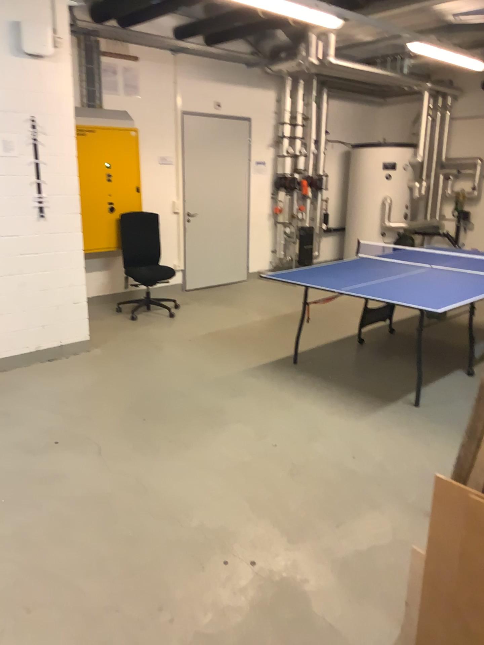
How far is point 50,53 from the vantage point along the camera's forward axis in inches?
155

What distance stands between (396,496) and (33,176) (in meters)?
3.35

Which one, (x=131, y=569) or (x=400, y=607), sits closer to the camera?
(x=400, y=607)

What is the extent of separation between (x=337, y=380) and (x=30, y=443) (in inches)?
88.3

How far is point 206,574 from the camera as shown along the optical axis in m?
2.12

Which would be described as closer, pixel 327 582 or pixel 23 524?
pixel 327 582

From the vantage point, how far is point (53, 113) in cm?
406

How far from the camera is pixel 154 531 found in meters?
2.37

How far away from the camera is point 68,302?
177 inches

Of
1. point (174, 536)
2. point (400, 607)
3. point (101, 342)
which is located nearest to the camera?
point (400, 607)

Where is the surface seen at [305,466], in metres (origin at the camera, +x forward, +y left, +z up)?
(2.91, -0.35, -0.82)

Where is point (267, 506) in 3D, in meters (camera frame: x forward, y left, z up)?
(2.56, -0.13, -0.91)

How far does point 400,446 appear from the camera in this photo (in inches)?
124

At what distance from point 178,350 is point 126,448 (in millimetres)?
1735

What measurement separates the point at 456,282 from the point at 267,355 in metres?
1.64

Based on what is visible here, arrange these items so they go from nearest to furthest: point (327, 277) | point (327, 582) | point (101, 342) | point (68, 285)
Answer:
point (327, 582) → point (327, 277) → point (68, 285) → point (101, 342)

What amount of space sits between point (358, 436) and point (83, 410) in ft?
5.83

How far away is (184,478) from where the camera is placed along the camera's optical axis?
2.77 metres

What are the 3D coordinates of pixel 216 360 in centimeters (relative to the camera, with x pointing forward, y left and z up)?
(452, 20, -38)

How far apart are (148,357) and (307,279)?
4.94 ft

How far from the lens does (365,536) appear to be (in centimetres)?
235

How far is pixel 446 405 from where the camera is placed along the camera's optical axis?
12.1 ft

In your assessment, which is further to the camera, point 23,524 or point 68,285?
point 68,285
